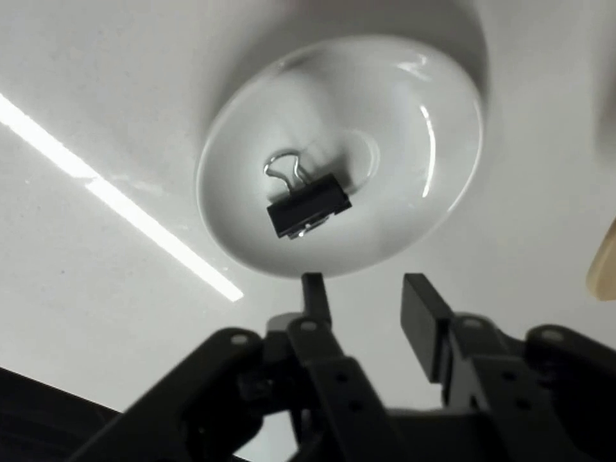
**From the camera's point of view, is the plate at (403, 147) more than 0.1 m away?**
yes

**Need to know the nearer one: the spot at (165, 227) or the spot at (262, 132).**
The spot at (262, 132) is closer.

**What is the depth value of the clip at (310, 206)?**
About 0.196 m from the camera.

**Estimate the camera's range to the spot at (600, 32).**
That's 0.193 m.

